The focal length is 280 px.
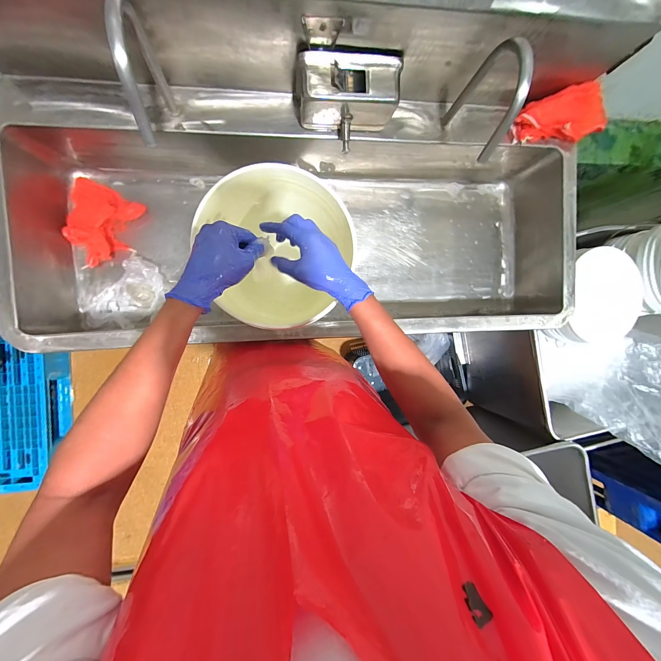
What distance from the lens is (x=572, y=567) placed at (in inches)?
6.99

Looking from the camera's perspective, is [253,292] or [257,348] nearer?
[257,348]

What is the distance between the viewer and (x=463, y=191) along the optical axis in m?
0.903

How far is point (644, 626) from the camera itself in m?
0.151

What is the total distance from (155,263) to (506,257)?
106.4 cm

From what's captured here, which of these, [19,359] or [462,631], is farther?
[19,359]

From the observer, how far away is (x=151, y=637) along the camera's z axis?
0.171 meters

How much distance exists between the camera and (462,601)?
0.547ft

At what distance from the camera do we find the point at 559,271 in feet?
2.490

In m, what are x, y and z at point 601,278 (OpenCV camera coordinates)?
(0.968, -0.186, 0.998)

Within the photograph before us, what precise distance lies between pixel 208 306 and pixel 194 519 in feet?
0.779

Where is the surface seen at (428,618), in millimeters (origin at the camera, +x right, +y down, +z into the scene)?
(55, 162, 158)

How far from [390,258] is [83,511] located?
32.91 inches

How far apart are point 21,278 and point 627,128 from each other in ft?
5.905

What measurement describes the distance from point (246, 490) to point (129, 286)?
0.723 metres

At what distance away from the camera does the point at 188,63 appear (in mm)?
531

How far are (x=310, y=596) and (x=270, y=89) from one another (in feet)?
2.742

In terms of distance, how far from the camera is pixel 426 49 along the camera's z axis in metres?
0.526

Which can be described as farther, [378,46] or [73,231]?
[73,231]

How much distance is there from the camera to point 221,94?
610 mm

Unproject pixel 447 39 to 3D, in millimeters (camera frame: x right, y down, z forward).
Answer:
(213, -529, 508)

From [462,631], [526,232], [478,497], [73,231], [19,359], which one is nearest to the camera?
[462,631]

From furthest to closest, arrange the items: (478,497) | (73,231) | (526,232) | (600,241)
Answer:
(600,241)
(526,232)
(73,231)
(478,497)
